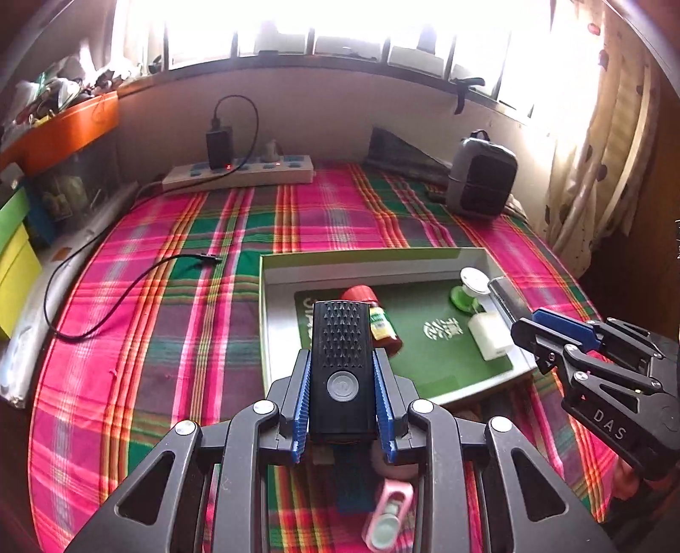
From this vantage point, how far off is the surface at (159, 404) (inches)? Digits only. 5.8
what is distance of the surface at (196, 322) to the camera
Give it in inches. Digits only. 8.0
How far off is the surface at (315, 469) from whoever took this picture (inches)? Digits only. 5.4
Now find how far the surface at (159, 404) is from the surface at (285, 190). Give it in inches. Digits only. 13.1
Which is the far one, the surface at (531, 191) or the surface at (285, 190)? surface at (531, 191)
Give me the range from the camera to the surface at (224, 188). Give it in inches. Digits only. 14.6
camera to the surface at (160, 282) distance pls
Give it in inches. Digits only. 8.9
